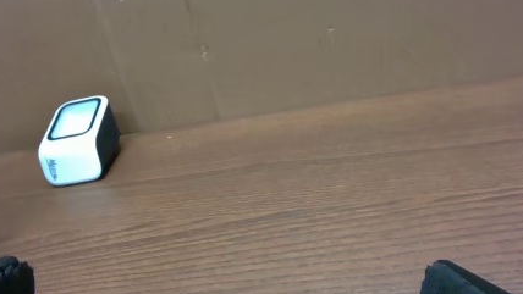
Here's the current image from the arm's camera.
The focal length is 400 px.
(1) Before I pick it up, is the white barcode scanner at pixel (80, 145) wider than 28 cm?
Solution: No
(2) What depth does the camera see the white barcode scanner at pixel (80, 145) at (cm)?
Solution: 55.0
